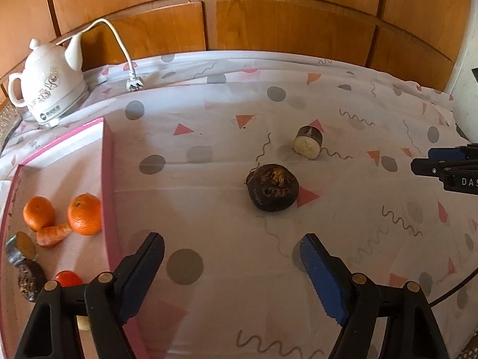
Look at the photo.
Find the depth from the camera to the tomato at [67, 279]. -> Somewhere near 11.7 centimetres.
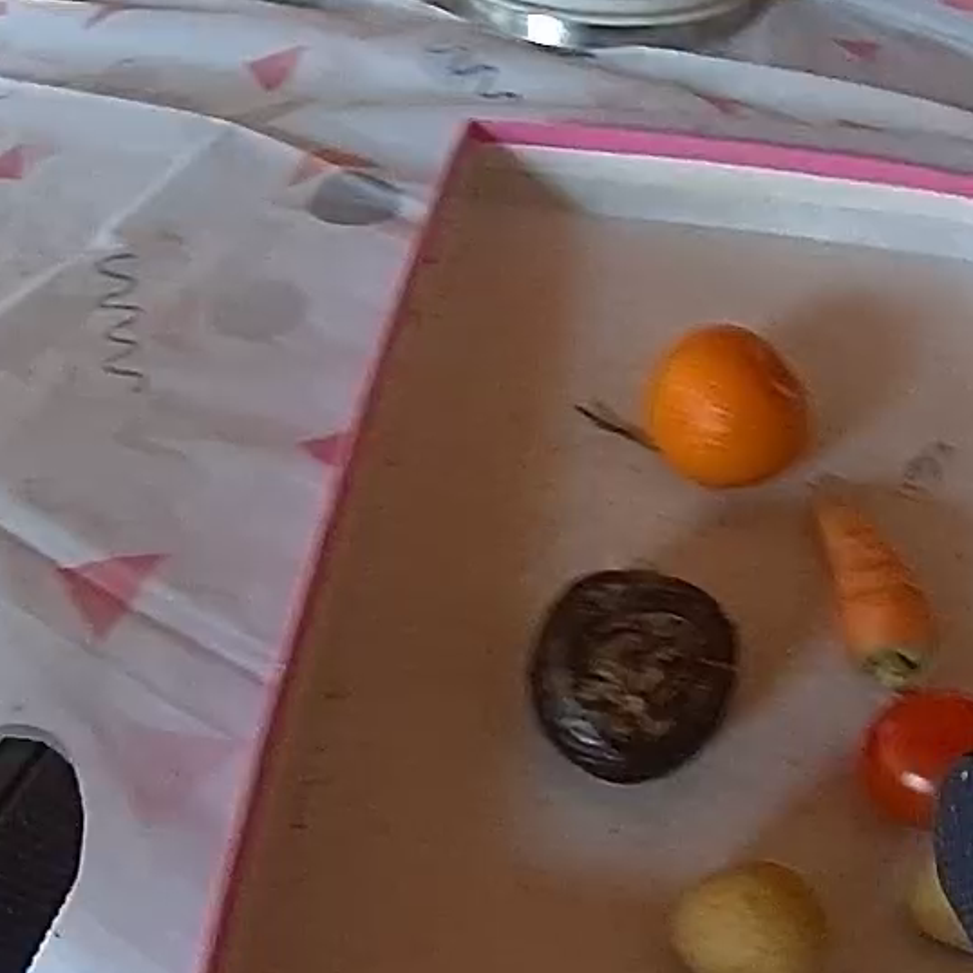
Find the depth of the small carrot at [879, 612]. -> Somewhere near 22.9 centimetres.
